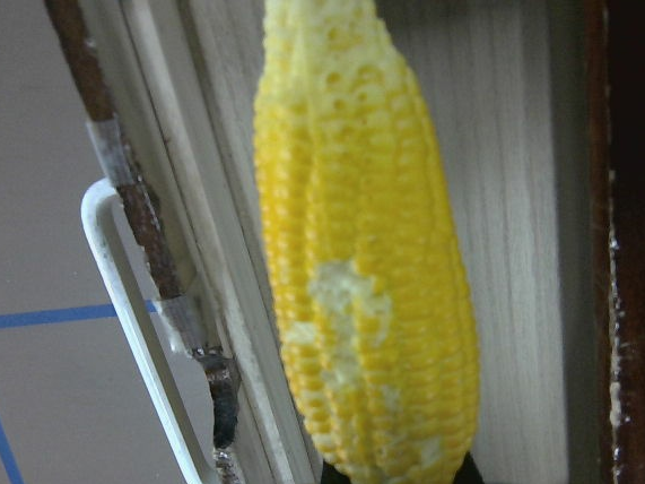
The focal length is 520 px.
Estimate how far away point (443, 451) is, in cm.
12.4
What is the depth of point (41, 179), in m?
0.344
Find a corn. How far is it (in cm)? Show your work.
Position in the image: (375, 319)
Opposite edges: (271, 283), (458, 253)
Apparent size = √((458 - 271)² + (283 - 253)²) = 189 px
Actual size ≈ 4.3 cm
Distance from the camera = focal length × actual size / apparent size = 520 × 4.3 / 189 = 11.8 cm
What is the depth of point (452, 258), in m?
0.117
